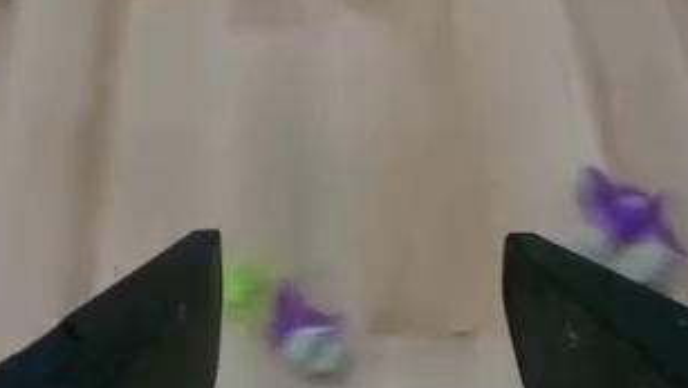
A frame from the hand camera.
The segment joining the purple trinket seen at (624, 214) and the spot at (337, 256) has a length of 9.8 cm.
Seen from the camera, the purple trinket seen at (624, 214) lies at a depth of 25.1 cm.
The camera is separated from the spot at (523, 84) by 27.7 cm.
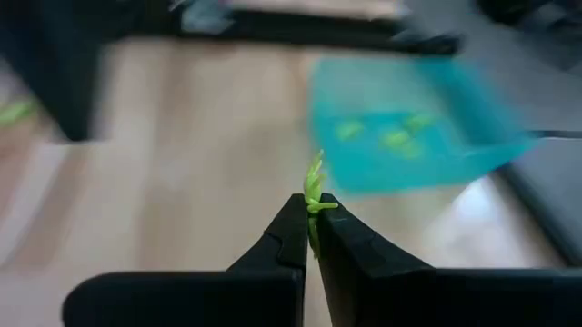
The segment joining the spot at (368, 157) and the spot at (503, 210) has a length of 15.5 cm.
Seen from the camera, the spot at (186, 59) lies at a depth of 34.2 cm.
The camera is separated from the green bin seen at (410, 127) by 33.1 cm.
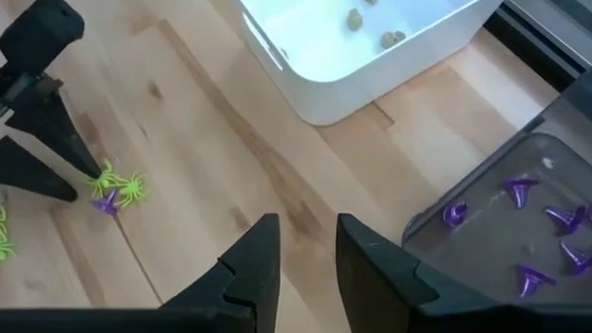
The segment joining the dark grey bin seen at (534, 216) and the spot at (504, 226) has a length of 2.4 cm.
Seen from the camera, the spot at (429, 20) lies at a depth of 33.0 cm.
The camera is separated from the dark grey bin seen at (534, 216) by 27.1 cm.
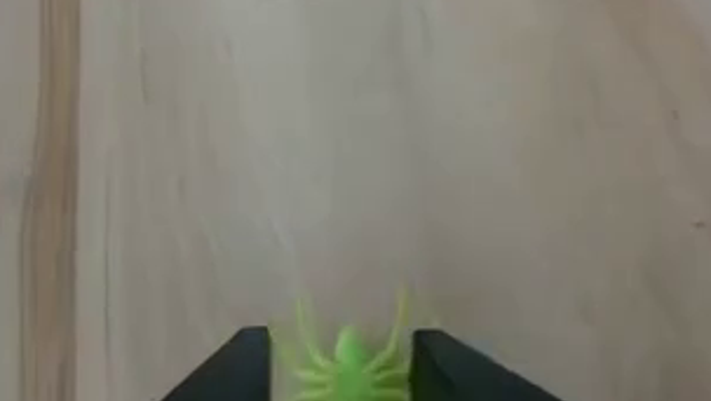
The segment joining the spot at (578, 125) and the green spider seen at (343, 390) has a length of 7.1 cm.
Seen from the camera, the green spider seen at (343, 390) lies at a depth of 12.3 cm.
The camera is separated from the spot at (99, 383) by 12.7 cm.
